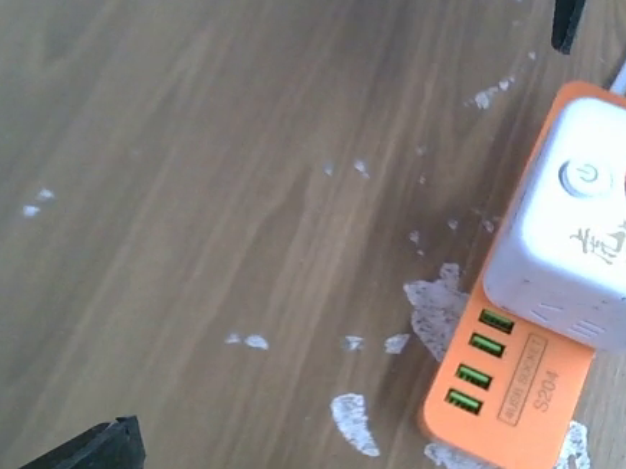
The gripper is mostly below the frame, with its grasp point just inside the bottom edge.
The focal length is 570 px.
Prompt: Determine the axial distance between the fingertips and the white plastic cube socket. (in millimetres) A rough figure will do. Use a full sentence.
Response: Only counting the approach direction, the white plastic cube socket is forward of the fingertip plane by 65 millimeters.

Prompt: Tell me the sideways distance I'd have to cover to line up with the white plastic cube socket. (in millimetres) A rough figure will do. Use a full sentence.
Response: For the fingers to line up with the white plastic cube socket, the hand should shift 59 millimeters to the right.

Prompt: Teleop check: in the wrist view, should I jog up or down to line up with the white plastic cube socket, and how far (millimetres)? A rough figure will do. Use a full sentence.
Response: The up/down move of the end effector in its own frame that lines it up with the white plastic cube socket is 9 millimeters up.

